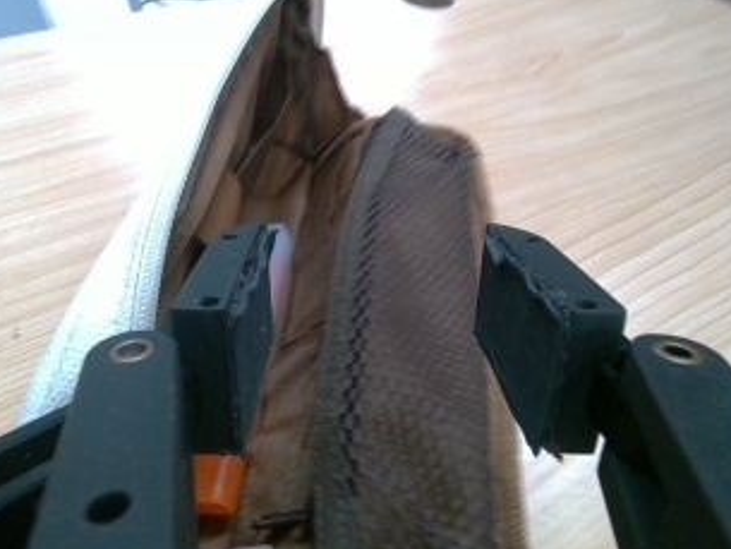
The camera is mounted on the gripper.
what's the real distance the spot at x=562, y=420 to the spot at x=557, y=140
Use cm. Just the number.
28.0
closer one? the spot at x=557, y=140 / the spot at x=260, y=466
spot at x=260, y=466
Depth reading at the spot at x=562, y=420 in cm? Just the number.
8.3
